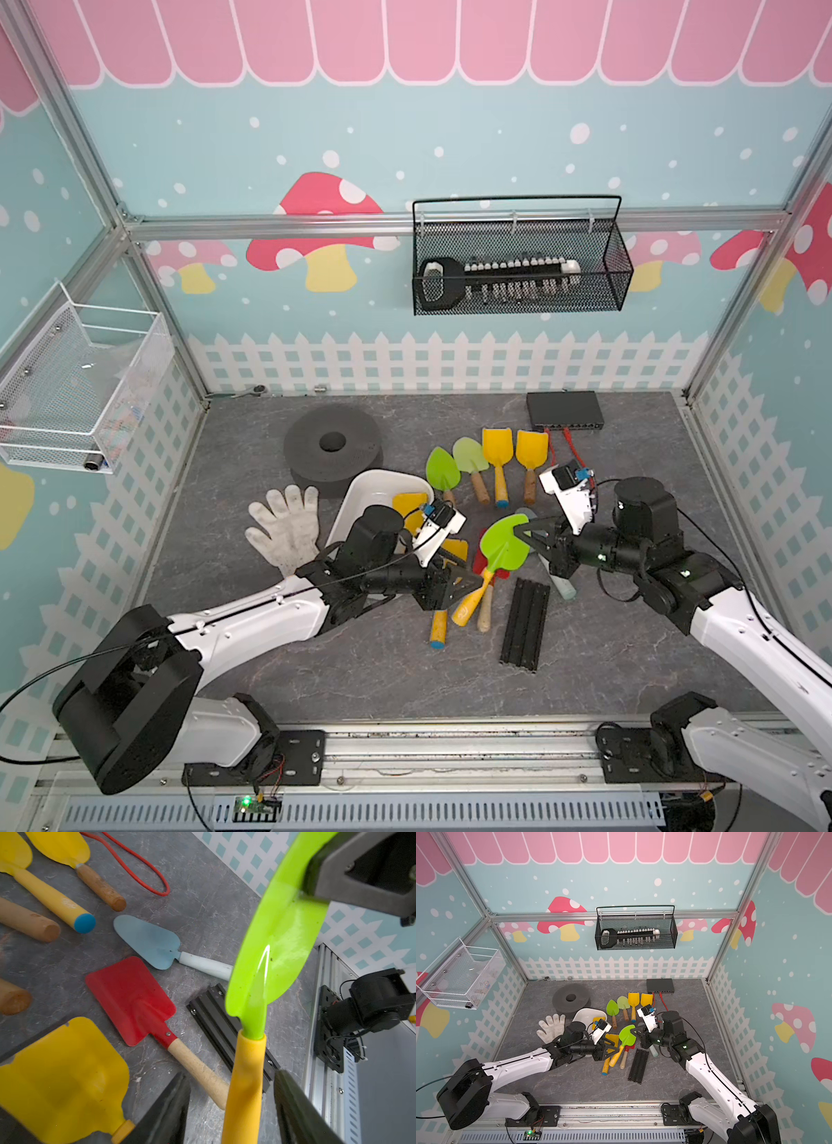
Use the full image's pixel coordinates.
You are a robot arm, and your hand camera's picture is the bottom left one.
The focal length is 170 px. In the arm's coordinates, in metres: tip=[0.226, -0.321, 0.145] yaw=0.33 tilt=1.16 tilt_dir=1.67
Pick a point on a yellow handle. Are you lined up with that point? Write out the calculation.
Yellow handle: pixel (244, 1088)
Going straight down, the gripper lands at: (229, 1082)
Error right in the picture ~ 0.009 m
Error up in the picture ~ -0.003 m
Picture right, in the arm's axes = (cos(yaw), sin(yaw)) = (cos(0.33), sin(0.33)) = (0.946, 0.324)
Picture up, in the arm's axes = (-sin(yaw), cos(yaw)) = (-0.324, 0.946)
Move = error right * picture right + error up * picture up = 0.009 * (0.946, 0.324) + (-0.003) * (-0.324, 0.946) = (0.009, 0.000) m
Target = tip + move = (0.226, -0.321) + (0.009, 0.000) = (0.235, -0.321) m
Length of the move = sqrt(0.009**2 + 0.000**2) = 0.009 m
Lined up (within 0.02 m)? 0.009 < 0.02, so yes
